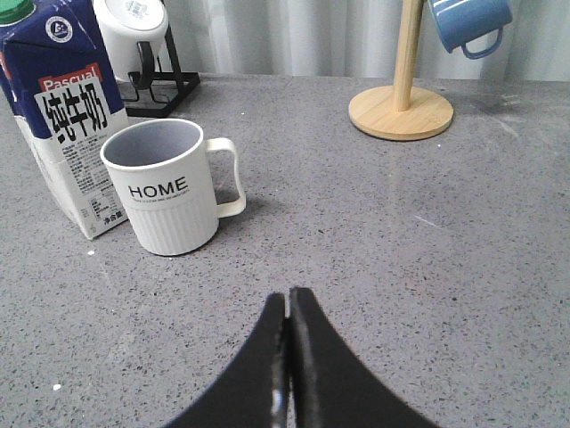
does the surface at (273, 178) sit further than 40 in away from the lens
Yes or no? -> no
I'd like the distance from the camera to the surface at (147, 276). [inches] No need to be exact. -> approx. 15 in
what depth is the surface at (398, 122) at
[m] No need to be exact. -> approx. 0.52 m
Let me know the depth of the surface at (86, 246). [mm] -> approx. 410 mm
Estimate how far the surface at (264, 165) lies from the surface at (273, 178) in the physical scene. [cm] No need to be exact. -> approx. 3 cm
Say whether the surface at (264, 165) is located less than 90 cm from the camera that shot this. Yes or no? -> yes
